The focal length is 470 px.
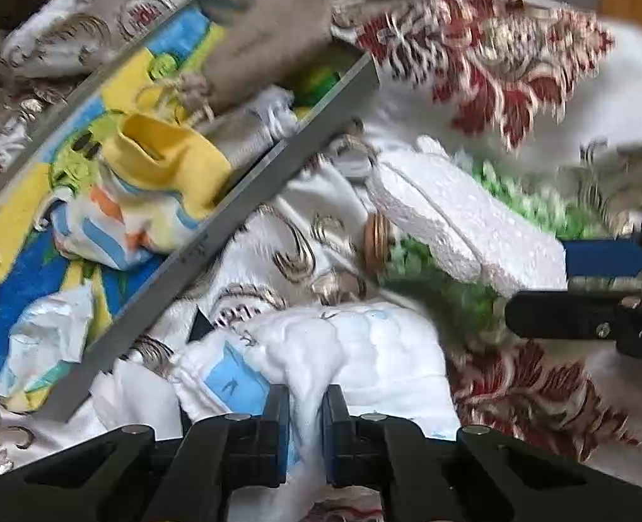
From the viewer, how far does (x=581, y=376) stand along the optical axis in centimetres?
23.7

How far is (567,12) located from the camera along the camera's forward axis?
302 millimetres

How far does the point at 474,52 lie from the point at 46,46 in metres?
0.499

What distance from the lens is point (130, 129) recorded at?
280 mm

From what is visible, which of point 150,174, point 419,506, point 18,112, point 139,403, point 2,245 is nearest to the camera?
point 419,506

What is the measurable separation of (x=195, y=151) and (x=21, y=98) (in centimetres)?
40.8

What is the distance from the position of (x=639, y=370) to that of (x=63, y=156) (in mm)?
507

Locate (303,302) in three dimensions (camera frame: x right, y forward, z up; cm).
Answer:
(-1.2, 30.4, -2.6)

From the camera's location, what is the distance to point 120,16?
449 mm

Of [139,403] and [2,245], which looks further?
[2,245]

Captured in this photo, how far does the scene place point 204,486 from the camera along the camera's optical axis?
0.069m

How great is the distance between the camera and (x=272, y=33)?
31.7 centimetres

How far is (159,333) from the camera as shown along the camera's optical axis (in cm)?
31.9

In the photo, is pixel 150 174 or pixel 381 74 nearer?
pixel 150 174

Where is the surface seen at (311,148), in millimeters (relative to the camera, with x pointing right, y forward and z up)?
(-7, 324, 79)

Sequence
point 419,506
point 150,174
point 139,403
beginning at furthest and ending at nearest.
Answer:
point 150,174 > point 139,403 > point 419,506

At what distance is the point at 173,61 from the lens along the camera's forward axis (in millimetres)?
424

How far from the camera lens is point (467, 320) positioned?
26.9 centimetres

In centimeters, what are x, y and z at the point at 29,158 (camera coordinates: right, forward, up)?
(-29.5, 40.8, 10.9)

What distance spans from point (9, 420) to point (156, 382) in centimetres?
16.6

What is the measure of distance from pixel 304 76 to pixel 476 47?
0.429 feet

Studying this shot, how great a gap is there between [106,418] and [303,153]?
21.2cm
